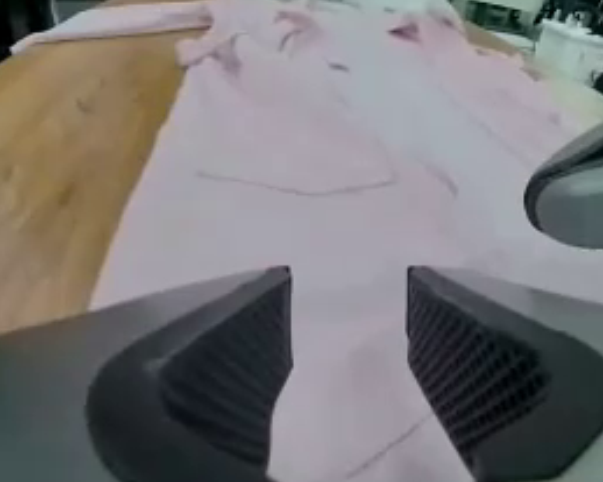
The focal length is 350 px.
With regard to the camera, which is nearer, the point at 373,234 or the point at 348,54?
the point at 373,234

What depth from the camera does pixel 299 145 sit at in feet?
0.92

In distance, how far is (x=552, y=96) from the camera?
1.419 feet

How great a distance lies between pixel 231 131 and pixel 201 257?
0.12 metres

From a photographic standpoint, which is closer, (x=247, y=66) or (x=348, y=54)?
(x=247, y=66)

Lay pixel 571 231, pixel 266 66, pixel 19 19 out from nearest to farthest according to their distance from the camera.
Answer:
pixel 571 231 → pixel 266 66 → pixel 19 19

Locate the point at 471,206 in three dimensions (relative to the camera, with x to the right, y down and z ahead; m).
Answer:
(0.131, -0.021, 0.258)

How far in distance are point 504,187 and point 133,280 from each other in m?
0.28

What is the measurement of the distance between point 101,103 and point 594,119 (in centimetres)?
64.1

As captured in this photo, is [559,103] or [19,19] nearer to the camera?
[559,103]

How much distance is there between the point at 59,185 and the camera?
0.23 m

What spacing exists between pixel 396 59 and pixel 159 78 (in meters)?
0.34

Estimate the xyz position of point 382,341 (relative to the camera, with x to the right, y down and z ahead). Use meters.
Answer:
(0.040, 0.052, 0.186)

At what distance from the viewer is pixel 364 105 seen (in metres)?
0.36

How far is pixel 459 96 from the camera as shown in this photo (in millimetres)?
394

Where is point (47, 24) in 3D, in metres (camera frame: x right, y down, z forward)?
(-1.085, -0.773, 1.103)

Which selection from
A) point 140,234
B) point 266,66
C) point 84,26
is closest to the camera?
point 140,234

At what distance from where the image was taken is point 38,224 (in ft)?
0.68

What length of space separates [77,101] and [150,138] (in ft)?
0.36

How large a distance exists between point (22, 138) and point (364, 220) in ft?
0.94

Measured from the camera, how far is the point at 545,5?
3.50m

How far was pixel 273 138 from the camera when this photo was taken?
28.4 centimetres

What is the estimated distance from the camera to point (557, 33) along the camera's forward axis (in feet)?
9.85
